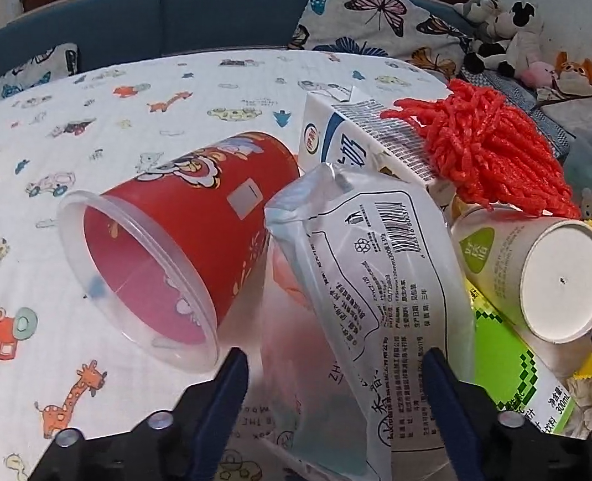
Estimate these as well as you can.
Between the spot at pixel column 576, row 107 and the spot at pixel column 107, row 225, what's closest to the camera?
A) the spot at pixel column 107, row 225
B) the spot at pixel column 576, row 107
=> A
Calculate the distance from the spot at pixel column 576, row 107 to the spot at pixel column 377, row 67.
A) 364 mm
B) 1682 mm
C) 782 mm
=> C
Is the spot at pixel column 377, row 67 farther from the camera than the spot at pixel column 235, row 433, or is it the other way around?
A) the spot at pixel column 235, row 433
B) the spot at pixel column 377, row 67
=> B
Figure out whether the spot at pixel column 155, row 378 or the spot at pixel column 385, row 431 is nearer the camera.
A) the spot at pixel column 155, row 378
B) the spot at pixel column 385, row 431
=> B
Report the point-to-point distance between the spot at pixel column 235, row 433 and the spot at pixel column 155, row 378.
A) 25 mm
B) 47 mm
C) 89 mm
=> B
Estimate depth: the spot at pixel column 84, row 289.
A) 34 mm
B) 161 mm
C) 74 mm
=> B
